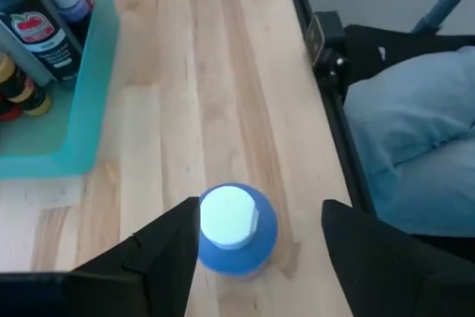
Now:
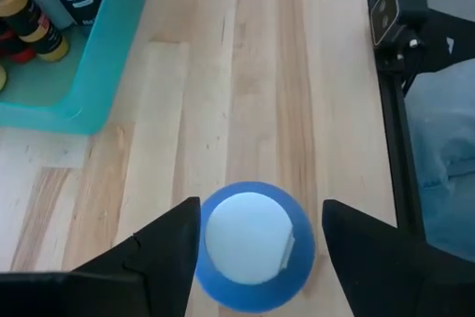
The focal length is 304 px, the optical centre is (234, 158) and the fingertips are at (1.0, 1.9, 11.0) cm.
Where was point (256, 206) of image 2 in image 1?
[231, 195]
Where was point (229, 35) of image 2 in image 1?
[192, 72]
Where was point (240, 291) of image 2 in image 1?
[229, 255]
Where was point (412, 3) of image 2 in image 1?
[332, 30]
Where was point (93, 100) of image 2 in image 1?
[83, 143]
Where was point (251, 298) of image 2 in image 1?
[236, 261]
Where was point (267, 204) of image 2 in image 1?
[239, 193]
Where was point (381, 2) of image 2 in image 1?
[311, 31]
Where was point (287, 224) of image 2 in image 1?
[253, 203]
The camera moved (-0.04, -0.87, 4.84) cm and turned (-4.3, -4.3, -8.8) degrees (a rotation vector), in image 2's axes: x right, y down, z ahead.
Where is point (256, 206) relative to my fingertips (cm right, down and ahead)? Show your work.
In image 1: (231, 195)
Lens distortion: small
Corrected for the turn = (231, 195) rotated by (4.3, 4.3, 8.8) degrees = (250, 173)
Parallax in y = 173 - 206 = -33 px
Pixels from centre = 173 - 158 = 15 px
Depth = (focal length · move down - pixels from centre · move ahead) / parallax = (304 · (-0.87) - 15 · 4.84) / (-33) = (-264.48 - 72.6) / (-33) = -337.08 / (-33) = 10.2 cm
Right of the camera = (x - centre x) · depth / focal length = (256 - 234) · 10.2 / 304 = 0.7 cm
Down from the camera = (y - centre y) · depth / focal length = (206 - 158) · 10.2 / 304 = 1.6 cm
From the fingertips = (right, down, depth) - fingertips = (0.7, 1.6, 10.2) - (1.0, 1.9, 11.0) = (-0.3, -0.3, -0.8) cm
Between the fingers? yes
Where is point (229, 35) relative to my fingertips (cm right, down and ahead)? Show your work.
In image 1: (192, 72)
Lens distortion: small
Corrected for the turn = (192, 72) rotated by (4.3, 4.3, 8.8) degrees = (230, 44)
Parallax in y = 44 - 35 = 9 px, too small to triangulate
Depth ≈ 31.7 cm
Right of the camera = (x - centre x) · depth / focal length = (229 - 234) · 31.7 / 304 = -0.5 cm
Down from the camera = (y - centre y) · depth / focal length = (35 - 158) · 31.7 / 304 = -12.8 cm
From the fingertips = (right, down, depth) - fingertips = (-0.5, -12.8, 31.7) - (1.0, 1.9, 11.0) = (-1.5, -14.7, 20.7) cm
Between the fingers? no
